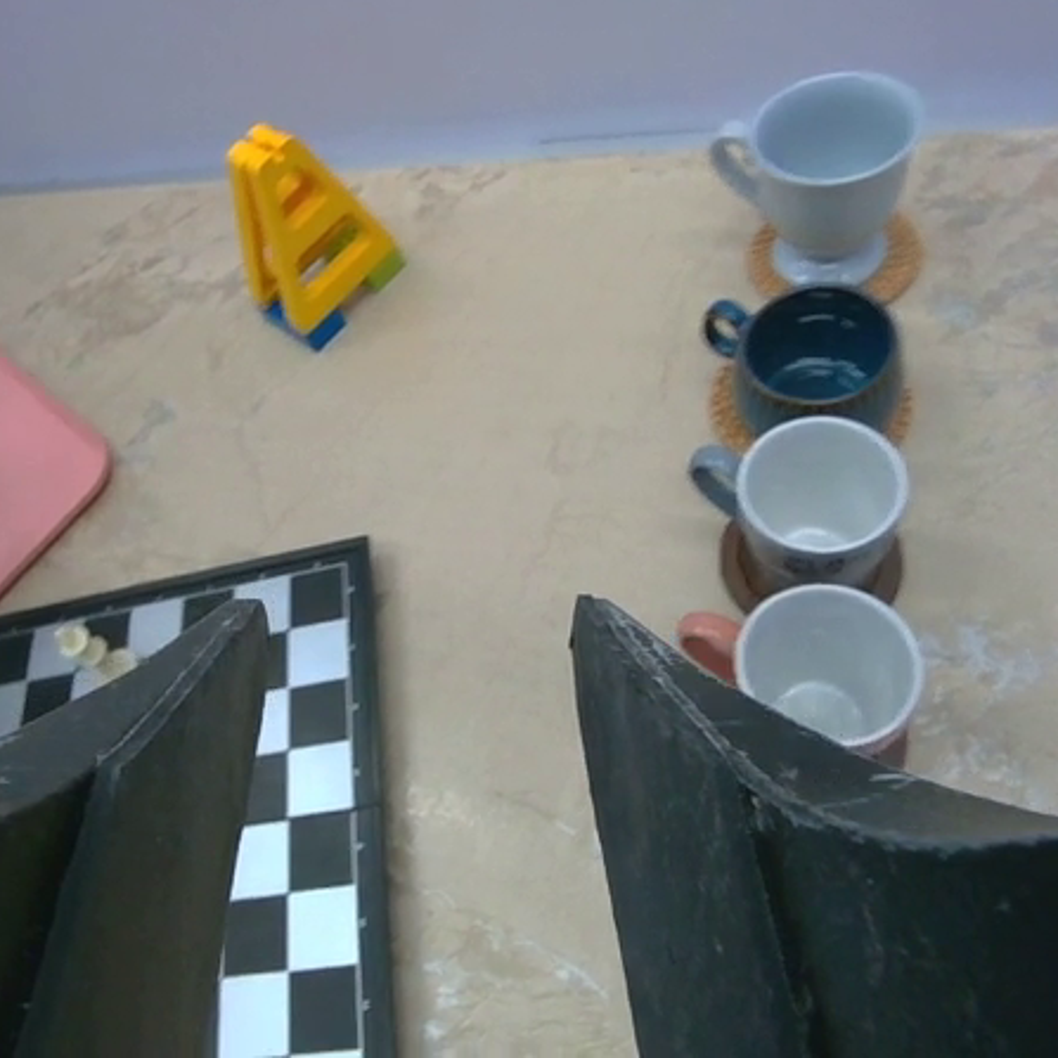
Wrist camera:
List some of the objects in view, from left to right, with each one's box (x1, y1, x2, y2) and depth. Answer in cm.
- white mug: [679, 585, 925, 765]; 41.7 cm
- white mug: [689, 417, 909, 592]; 43.4 cm
- dark teal mug: [703, 286, 904, 436]; 49.9 cm
- round brown coaster: [708, 365, 914, 454]; 53.6 cm
- white mug: [710, 71, 923, 284]; 52.9 cm
- round brown coaster: [720, 521, 904, 613]; 49.2 cm
- round brown coaster: [746, 213, 923, 303]; 55.4 cm

